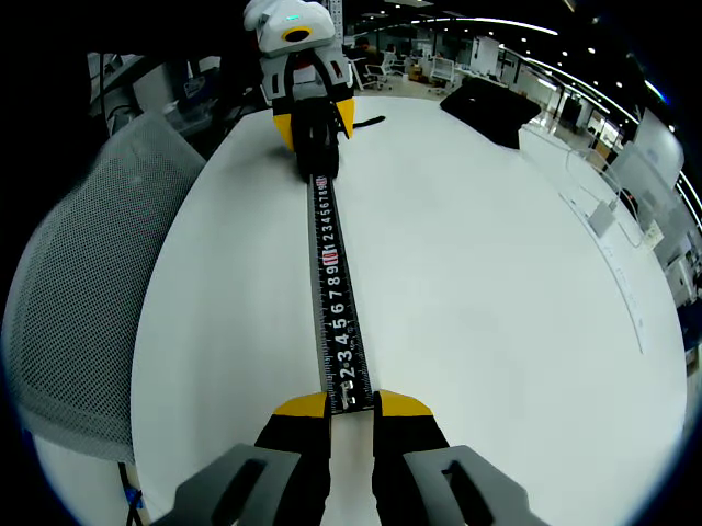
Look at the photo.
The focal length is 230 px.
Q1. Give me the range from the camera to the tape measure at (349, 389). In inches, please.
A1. It's roughly 5 in from the lens.

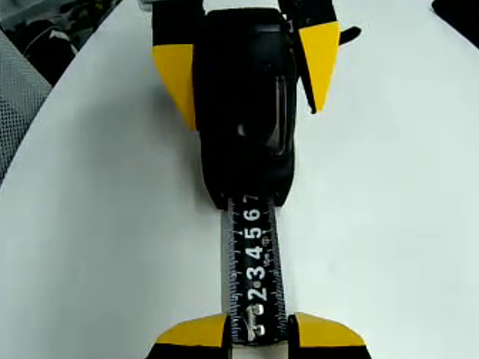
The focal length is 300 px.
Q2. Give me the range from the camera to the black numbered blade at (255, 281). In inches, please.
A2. It's roughly 5 in from the lens.

